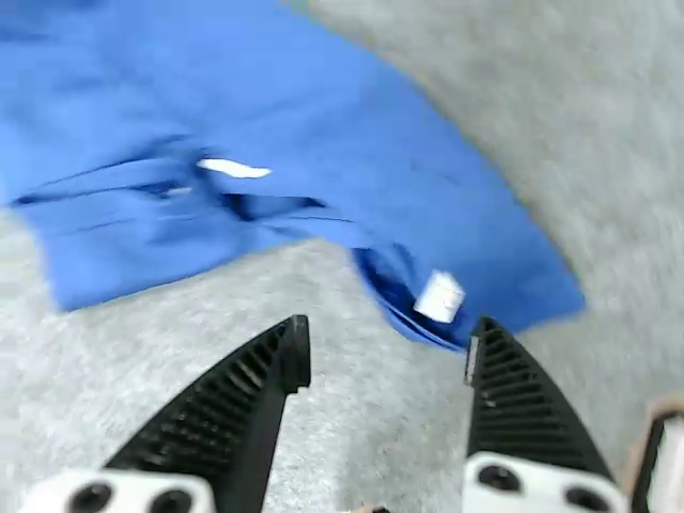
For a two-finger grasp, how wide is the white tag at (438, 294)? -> My estimate is 2.1 cm.
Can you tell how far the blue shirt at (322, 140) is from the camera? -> About 26.4 cm from the camera.
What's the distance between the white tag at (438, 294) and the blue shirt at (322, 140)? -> It's about 10.5 cm.
